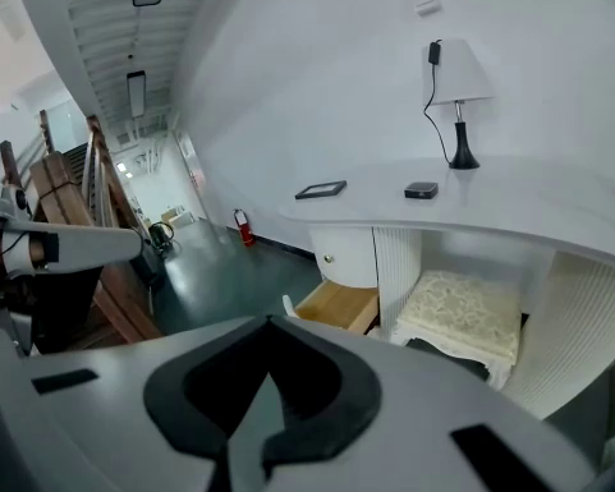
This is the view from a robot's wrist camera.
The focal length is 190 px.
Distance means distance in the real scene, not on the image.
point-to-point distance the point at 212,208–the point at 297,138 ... 8 feet
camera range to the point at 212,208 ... 10 feet
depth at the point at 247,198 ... 6 feet
